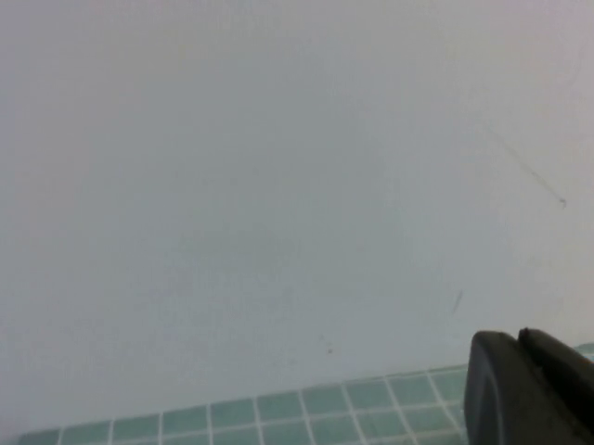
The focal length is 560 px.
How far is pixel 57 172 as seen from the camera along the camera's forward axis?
0.474 m

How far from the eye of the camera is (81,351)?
0.546m

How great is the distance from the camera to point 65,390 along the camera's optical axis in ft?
1.828

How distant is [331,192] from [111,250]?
211 millimetres

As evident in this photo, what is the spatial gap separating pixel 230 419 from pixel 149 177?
266 millimetres

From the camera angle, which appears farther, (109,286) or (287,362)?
(287,362)

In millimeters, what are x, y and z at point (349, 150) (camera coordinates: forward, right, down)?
(530, 47, -73)

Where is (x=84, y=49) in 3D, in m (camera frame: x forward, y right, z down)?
(0.438, -0.165, -0.138)

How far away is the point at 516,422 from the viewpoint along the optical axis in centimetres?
8.1

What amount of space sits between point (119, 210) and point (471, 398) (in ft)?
1.425

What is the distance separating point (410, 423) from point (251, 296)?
0.682 feet

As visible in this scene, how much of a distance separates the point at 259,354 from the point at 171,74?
11.77 inches

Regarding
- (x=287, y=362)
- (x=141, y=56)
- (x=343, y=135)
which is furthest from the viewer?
(x=287, y=362)

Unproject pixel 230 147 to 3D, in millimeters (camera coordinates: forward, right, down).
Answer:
(499, -61, -71)

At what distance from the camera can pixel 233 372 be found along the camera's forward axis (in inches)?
23.50

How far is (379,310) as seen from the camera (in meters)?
0.613

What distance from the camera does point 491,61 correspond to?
0.528 metres

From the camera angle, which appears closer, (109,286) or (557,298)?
(109,286)

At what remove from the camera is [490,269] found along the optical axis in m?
0.629

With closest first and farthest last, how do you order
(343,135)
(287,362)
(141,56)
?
(141,56) → (343,135) → (287,362)

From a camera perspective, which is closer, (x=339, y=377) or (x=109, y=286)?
(x=109, y=286)

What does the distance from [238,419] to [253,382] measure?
0.041 m

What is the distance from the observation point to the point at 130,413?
0.585m
